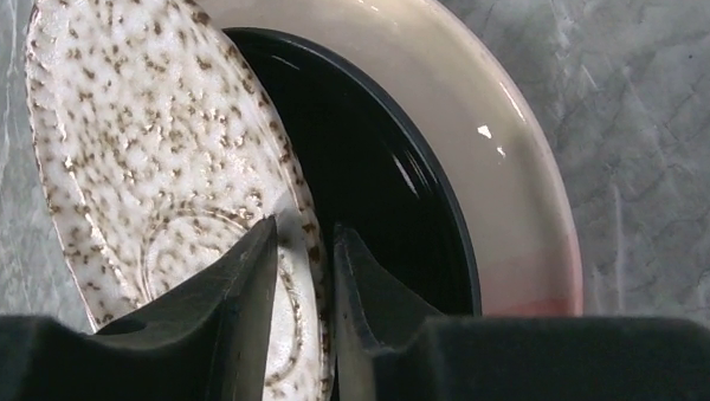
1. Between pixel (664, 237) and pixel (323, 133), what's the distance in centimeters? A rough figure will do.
9
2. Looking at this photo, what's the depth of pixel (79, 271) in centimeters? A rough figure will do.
19
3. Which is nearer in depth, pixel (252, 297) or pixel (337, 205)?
pixel (252, 297)
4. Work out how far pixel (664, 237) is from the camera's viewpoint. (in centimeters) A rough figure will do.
13
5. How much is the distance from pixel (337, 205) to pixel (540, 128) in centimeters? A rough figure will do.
5
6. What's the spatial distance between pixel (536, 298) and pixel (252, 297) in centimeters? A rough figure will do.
8
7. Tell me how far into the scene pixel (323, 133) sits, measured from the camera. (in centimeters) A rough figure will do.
14
